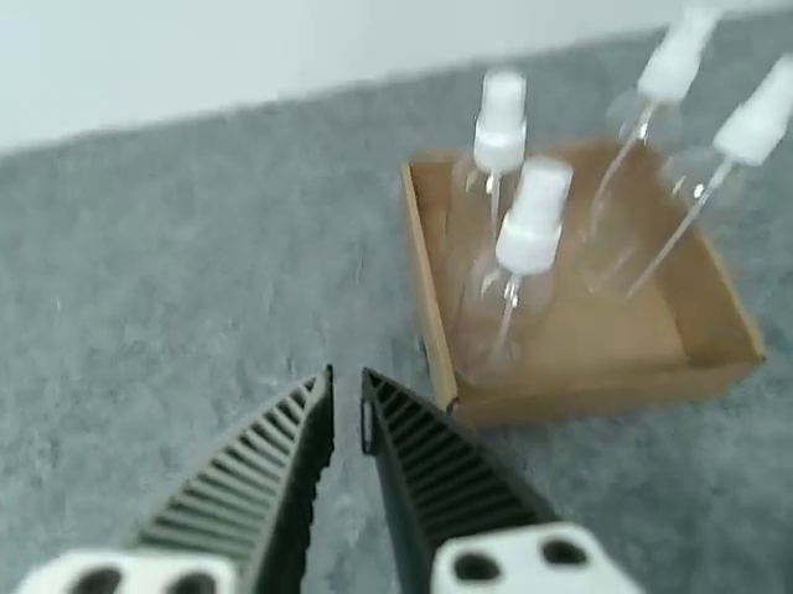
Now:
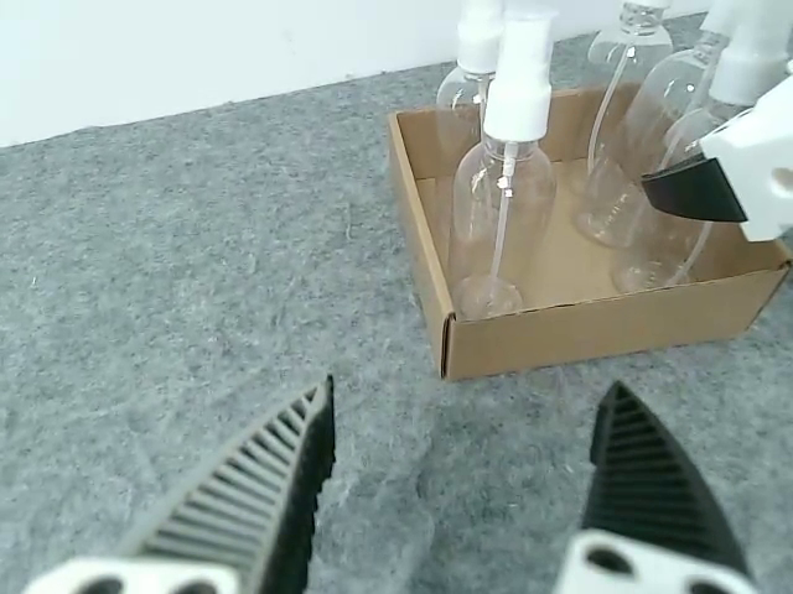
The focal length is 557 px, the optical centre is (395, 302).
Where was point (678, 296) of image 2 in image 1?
[658, 375]
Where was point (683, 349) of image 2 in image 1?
[659, 407]
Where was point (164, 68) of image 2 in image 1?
[169, 64]
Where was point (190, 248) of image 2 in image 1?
[209, 279]
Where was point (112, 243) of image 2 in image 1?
[134, 270]
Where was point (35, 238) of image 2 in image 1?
[59, 260]
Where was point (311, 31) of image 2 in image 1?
[319, 25]
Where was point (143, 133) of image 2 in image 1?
[152, 137]
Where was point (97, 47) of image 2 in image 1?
[100, 46]
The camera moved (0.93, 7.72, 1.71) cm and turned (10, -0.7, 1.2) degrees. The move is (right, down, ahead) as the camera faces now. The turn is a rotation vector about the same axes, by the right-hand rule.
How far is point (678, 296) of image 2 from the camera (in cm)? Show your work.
Match in image 1: (658, 375)
Lens distortion: small
Corrected for the turn = (658, 375) rotated by (-10, 0.7, -1.2) degrees = (679, 472)
Shift in y = 472 - 296 = 176 px
Pixels from centre = 472 - 302 = 170 px
Depth = (focal length × move down - pixels from centre × move ahead) / shift = (557 × 7.72 - 170 × 1.71) / 176 = (4300.04 - 290.7) / 176 = 4009.34 / 176 = 22.8 cm
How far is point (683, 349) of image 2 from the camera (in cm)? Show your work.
Match in image 1: (659, 407)
Lens distortion: small
Corrected for the turn = (659, 407) rotated by (-10, 0.7, -1.2) degrees = (684, 507)
Shift in y = 507 - 349 = 158 px
Pixels from centre = 507 - 302 = 205 px
Depth = (focal length × move down - pixels from centre × move ahead) / shift = (557 × 7.72 - 205 × 1.71) / 158 = (4300.04 - 350.55) / 158 = 3949.49 / 158 = 25.0 cm
